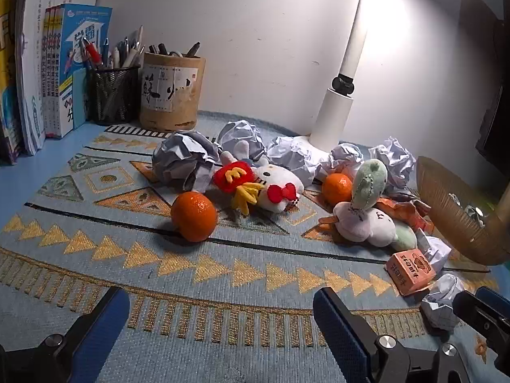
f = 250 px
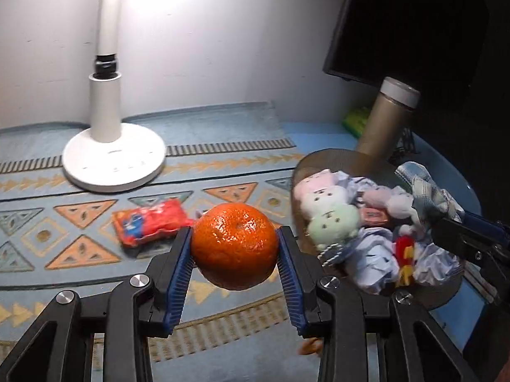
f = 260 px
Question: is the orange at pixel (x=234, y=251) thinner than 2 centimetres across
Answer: no

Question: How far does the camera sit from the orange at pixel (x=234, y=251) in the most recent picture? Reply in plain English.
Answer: The orange at pixel (x=234, y=251) in the most recent picture sits about 9.7 centimetres away.

